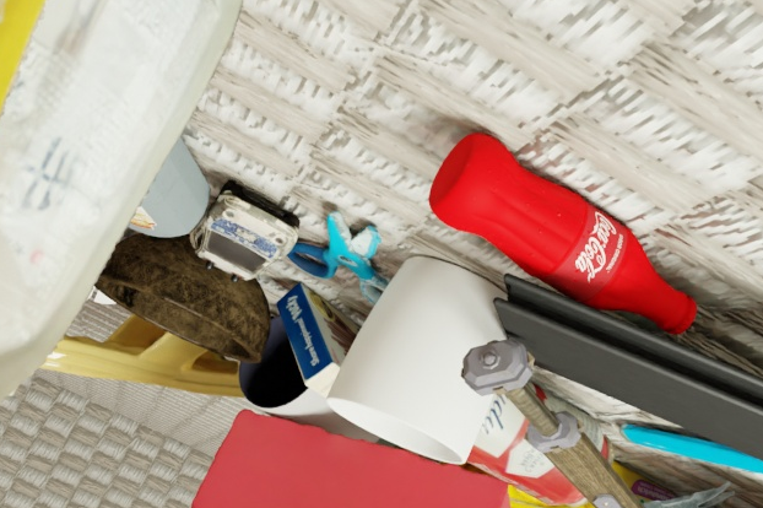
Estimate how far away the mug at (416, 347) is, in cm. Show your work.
Endpoints: (468, 270), (391, 444)
Physical size ≈ 10.4 cm
Size in pixels = sqrt((468 - 391)^2 + (444 - 270)^2) = 190 px
Focal length ≈ 1130 px
Distance = focal length * physical size / size in pixels = 1130 * 10.4 / 190 = 61.9 cm
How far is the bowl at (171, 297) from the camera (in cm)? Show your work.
Endpoints: (112, 251), (268, 329)
Physical size ≈ 11.6 cm
Size in pixels = sqrt((268 - 112)^2 + (329 - 251)^2) = 174 px
Distance = focal length * physical size / size in pixels = 1130 * 11.6 / 174 = 75.3 cm
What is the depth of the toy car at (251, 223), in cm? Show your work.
Endpoints: (210, 204), (288, 255)
Physical size ≈ 5.2 cm
Size in pixels = sqrt((288 - 210)^2 + (255 - 204)^2) = 93 px
Distance = focal length * physical size / size in pixels = 1130 * 5.2 / 93 = 63.2 cm
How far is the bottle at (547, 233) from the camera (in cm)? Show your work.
Endpoints: (442, 160), (691, 325)
Physical size ≈ 11.7 cm
Size in pixels = sqrt((691 - 442)^2 + (325 - 160)^2) = 299 px
Distance = focal length * physical size / size in pixels = 1130 * 11.7 / 299 = 44.2 cm
